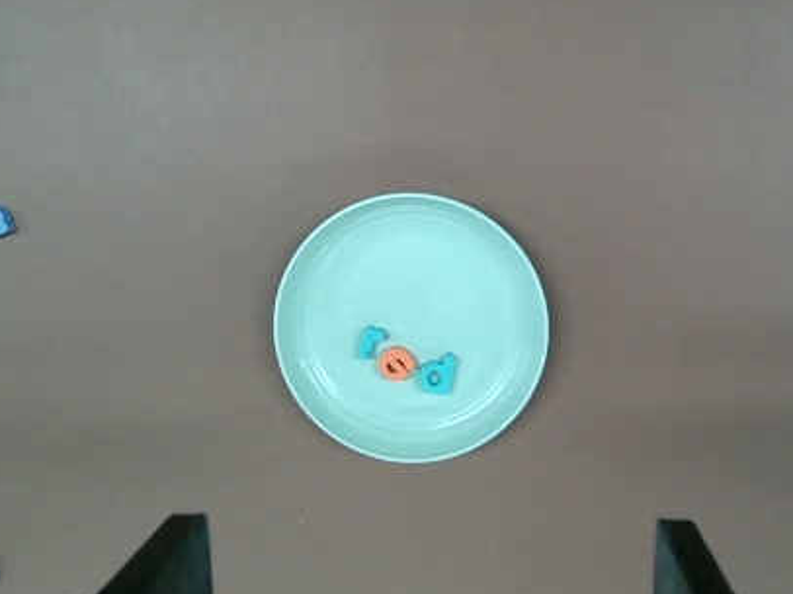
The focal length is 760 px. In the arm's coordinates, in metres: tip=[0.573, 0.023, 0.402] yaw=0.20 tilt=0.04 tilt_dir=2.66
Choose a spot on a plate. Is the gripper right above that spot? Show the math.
Plate: at (413, 315)
Where the gripper would land: (485, 292)
Error right in the image: about -0.054 m
Error up in the image: about -0.017 m
Image right, in the arm's axes = (cos(yaw), sin(yaw)) = (cos(0.20), sin(0.20)) = (0.980, 0.199)
Image up, in the arm's axes = (-sin(yaw), cos(yaw)) = (-0.199, 0.980)
Move = error right * image right + error up * image up = -0.054 * (0.980, 0.199) + (-0.017) * (-0.199, 0.980) = (-0.050, -0.027) m
Target = tip + move = (0.573, 0.023) + (-0.050, -0.027) = (0.523, -0.004) m
Distance to move = sqrt((-0.050)^2 + (-0.027)^2) = 0.057 m
Lined up (within 0.02 m)? 0.057 >= 0.02, so no
